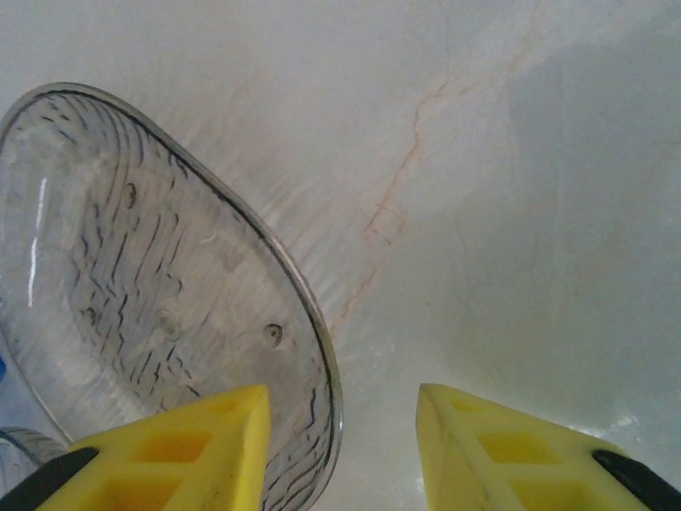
**Depth estimate for the surface at (295,141), please.
a) 0.179 metres b) 0.103 metres**
b) 0.103 metres

**For my depth test, please say which of the surface at (536,295) and the surface at (246,162) is the farther object.
a) the surface at (536,295) b) the surface at (246,162)**
b) the surface at (246,162)

**Please determine how far apart the surface at (671,297) and the surface at (246,162) are.
a) 0.021 metres b) 0.099 metres c) 0.046 metres d) 0.212 metres**
b) 0.099 metres

**Looking at this photo, what's the depth of the surface at (210,343)?
a) 0.140 metres b) 0.263 metres**
a) 0.140 metres

**Give the depth of the surface at (411,295) relative to the camera.
a) 0.101 metres b) 0.203 metres**
a) 0.101 metres

**How far off is the surface at (536,295) from the surface at (210,343)?
a) 0.102 metres b) 0.163 metres**
a) 0.102 metres

